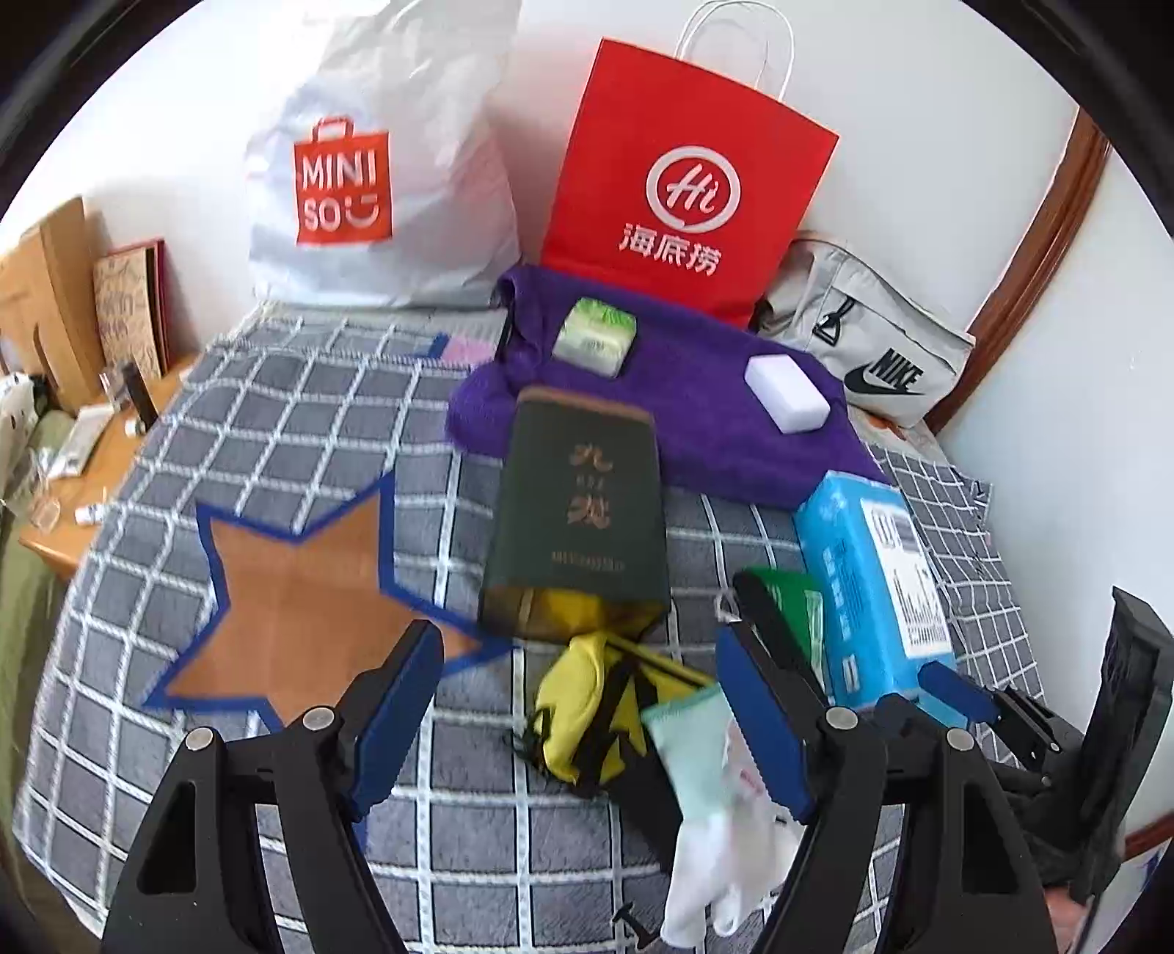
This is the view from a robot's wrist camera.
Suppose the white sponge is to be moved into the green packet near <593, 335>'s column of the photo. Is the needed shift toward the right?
No

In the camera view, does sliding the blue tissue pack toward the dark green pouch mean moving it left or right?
Left

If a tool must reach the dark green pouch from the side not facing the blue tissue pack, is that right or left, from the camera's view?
Left

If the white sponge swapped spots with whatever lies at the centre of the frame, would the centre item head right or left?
Right

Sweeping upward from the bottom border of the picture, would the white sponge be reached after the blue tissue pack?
Yes

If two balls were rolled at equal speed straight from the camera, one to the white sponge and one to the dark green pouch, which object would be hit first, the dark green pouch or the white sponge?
The dark green pouch

